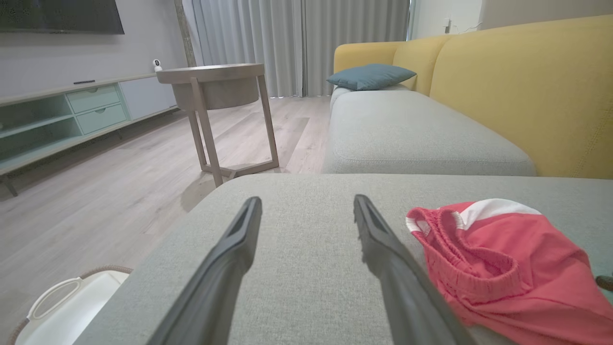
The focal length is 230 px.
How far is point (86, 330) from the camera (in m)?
0.235
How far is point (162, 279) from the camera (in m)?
0.278
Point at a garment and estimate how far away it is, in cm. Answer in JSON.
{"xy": [509, 272], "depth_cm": 18.1}
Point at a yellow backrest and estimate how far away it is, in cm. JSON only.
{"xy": [522, 75], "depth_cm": 69.6}
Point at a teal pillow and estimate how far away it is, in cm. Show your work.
Position in the image: (375, 75)
Edges: (327, 79), (415, 74)
Apparent span = √((415 − 327)² + (79 − 74)²) = 88 px
Physical span ≈ 64.3 cm
Depth = focal length × physical span ÷ apparent span = 230 × 64.3 ÷ 88 = 168.1 cm
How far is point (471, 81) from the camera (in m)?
0.986
